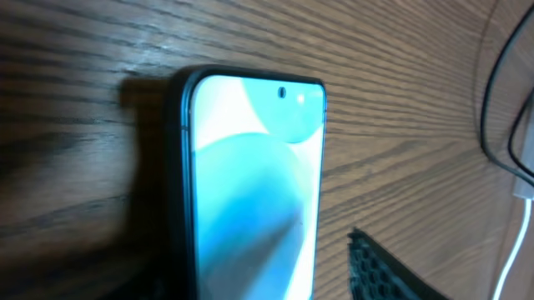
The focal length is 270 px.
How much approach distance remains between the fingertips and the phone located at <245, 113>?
1.0 centimeters.
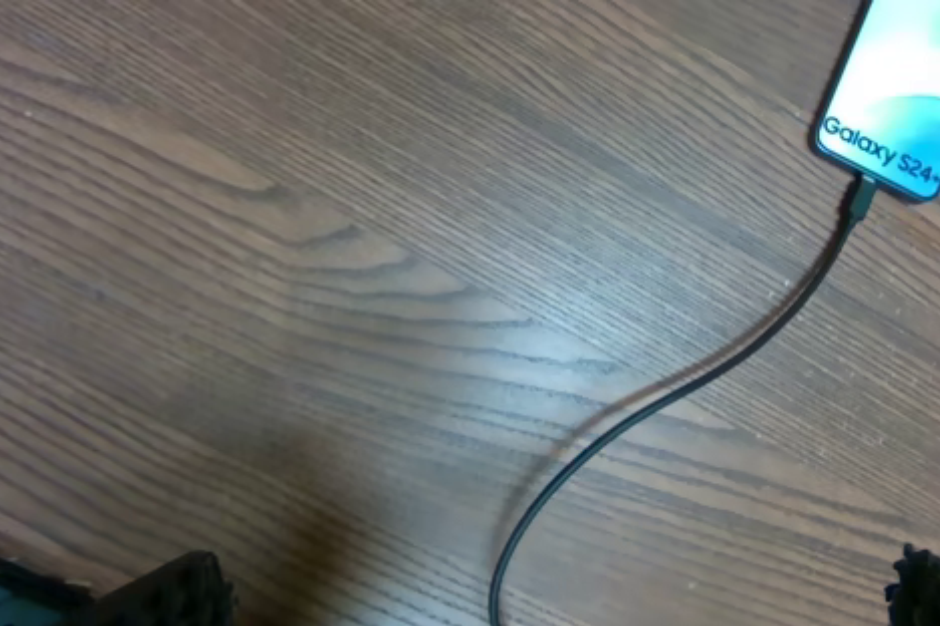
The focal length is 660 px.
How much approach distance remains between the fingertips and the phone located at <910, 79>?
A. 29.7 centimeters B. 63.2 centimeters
A
